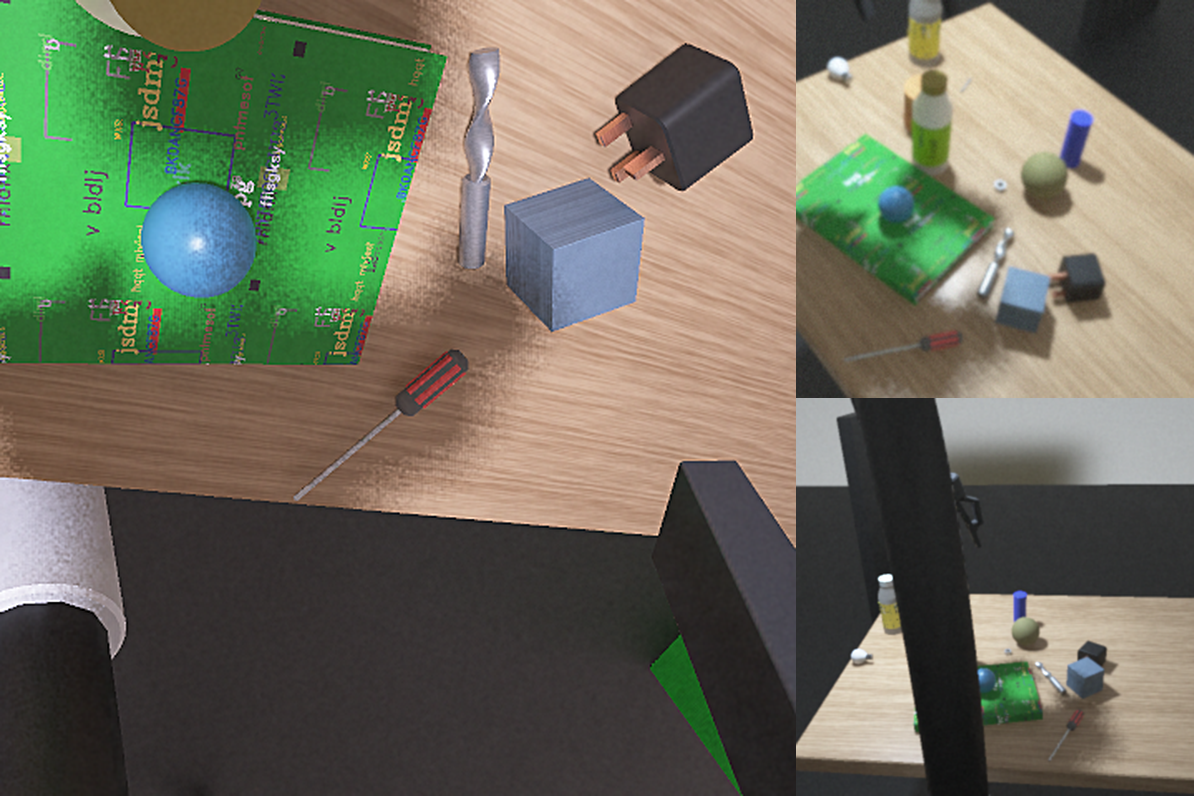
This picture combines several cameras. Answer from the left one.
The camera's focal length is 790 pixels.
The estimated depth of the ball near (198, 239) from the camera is 25.9 cm.
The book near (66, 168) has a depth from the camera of 26.6 cm.
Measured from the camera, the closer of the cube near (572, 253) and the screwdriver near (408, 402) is the cube.
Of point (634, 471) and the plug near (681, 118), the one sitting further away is point (634, 471).
